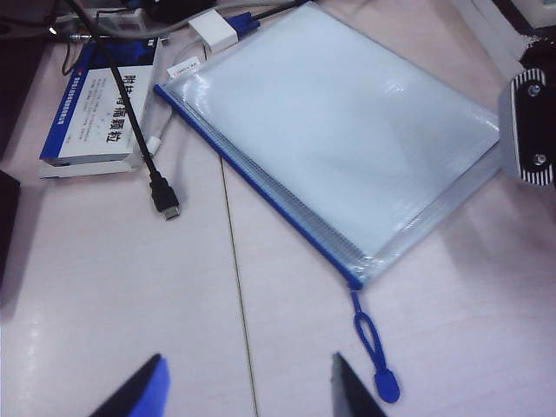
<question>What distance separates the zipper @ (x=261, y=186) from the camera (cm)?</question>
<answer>37.0 cm.</answer>
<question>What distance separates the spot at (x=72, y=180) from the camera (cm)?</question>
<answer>40.0 cm.</answer>
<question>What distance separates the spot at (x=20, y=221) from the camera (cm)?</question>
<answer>37.8 cm.</answer>
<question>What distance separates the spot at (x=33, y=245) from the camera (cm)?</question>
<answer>36.3 cm.</answer>
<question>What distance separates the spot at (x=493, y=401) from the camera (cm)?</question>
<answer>26.9 cm.</answer>
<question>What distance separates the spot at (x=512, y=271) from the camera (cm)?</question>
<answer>31.6 cm.</answer>
